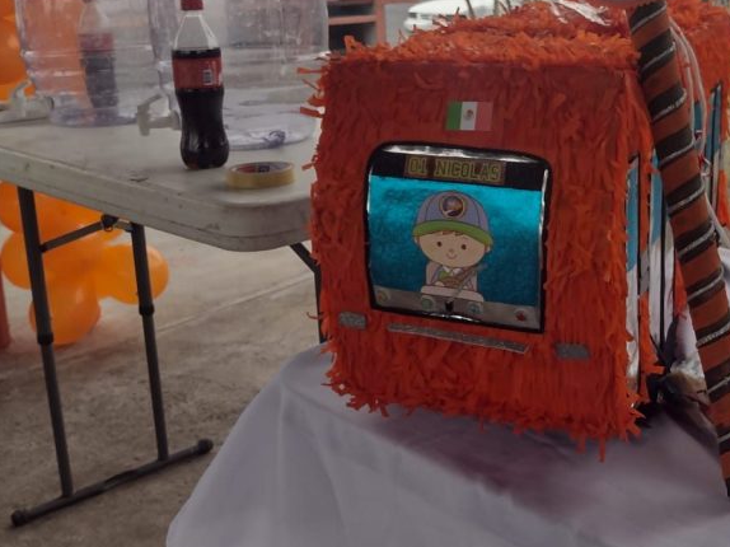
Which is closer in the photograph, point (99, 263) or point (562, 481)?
point (562, 481)

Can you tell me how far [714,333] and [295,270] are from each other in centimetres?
317

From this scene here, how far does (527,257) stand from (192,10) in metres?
0.81

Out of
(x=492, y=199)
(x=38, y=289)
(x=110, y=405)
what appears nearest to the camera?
(x=492, y=199)

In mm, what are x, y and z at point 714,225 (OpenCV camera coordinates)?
(313, -42, 829)

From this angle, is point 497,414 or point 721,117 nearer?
point 497,414

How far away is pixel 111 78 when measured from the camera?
192 cm

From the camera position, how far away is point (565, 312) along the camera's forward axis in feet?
2.61

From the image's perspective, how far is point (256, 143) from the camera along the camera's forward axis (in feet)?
5.17

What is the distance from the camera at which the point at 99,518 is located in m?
2.34

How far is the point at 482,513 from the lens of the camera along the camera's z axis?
0.87 meters

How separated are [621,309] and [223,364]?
2415 mm

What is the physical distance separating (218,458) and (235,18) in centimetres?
139

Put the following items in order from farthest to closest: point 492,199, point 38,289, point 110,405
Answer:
point 110,405 > point 38,289 > point 492,199

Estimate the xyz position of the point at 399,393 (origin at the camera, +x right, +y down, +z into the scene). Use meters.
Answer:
(0.03, 0.12, 0.93)

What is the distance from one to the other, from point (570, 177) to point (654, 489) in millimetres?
294

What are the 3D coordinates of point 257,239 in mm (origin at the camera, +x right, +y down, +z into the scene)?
(-129, -42, 1178)

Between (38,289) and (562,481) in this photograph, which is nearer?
(562,481)

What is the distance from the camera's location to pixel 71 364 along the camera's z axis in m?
3.15

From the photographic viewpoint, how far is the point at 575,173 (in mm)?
760

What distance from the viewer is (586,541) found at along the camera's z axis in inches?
31.3

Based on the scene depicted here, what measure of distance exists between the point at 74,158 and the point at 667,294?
1016 mm

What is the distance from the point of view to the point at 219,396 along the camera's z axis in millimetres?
2888
